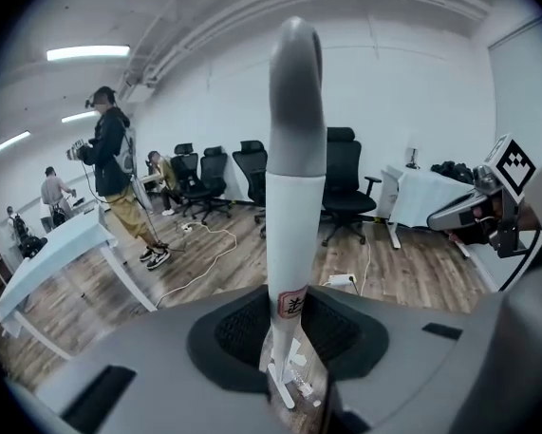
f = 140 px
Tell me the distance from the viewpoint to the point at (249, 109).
1.77 m

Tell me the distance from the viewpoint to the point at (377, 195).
1.51 m

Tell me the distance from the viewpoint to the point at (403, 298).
0.69 m

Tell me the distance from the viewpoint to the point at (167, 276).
1.15 m

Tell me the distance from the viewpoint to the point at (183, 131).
2.48 m

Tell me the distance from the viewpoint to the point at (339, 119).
1.34 m

